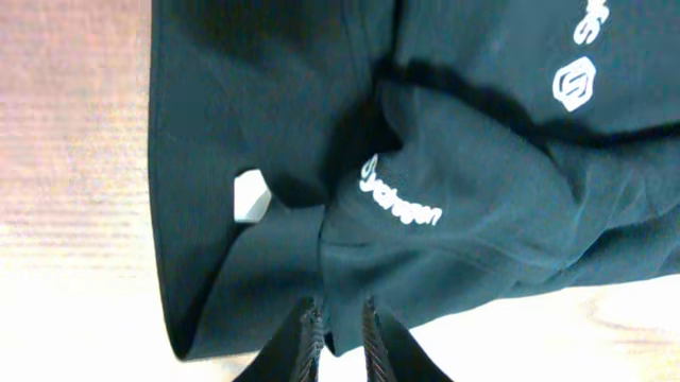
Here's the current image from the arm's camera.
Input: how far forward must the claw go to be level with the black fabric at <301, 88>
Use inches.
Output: Close to 3.3in.
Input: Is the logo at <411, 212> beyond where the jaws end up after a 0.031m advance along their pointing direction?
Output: Yes
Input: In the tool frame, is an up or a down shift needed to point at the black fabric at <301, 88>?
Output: It's up in the gripper's frame.
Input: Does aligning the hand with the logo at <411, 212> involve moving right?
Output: Yes
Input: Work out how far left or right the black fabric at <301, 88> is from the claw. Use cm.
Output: Should be 1.7cm to the left.
